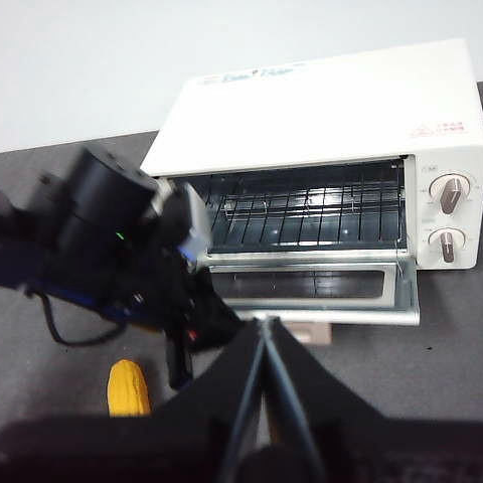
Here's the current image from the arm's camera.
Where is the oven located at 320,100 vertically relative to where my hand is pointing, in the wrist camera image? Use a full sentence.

To bring the jaws onto the oven located at 320,100 vertically in the wrist view, the gripper should travel 34 millimeters up.

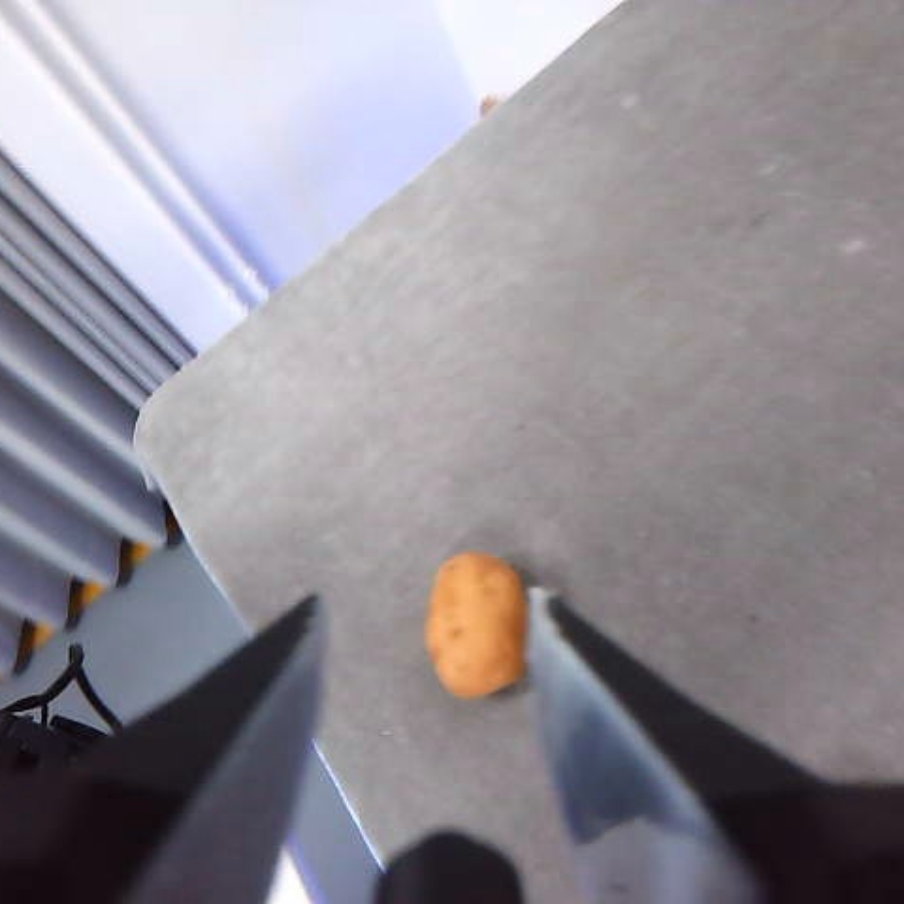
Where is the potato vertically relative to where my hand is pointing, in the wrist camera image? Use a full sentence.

To bring the jaws onto the potato vertically in the wrist view, the gripper should travel 206 millimeters down.

